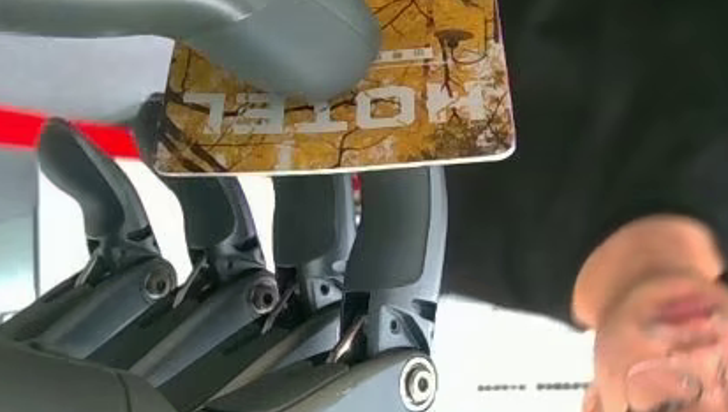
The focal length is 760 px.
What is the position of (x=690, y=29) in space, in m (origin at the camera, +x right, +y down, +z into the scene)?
(0.281, -0.152, 0.656)

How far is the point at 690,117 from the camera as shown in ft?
2.127

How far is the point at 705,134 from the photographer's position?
2.126 ft

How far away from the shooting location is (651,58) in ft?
2.140

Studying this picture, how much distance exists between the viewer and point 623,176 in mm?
650

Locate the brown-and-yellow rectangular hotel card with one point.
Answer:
[434, 16]

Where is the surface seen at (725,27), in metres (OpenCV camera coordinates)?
(0.314, -0.155, 0.662)

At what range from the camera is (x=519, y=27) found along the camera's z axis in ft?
2.194

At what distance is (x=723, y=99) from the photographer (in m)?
0.653

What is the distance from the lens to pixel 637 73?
652mm

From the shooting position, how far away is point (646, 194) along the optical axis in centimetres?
64.7
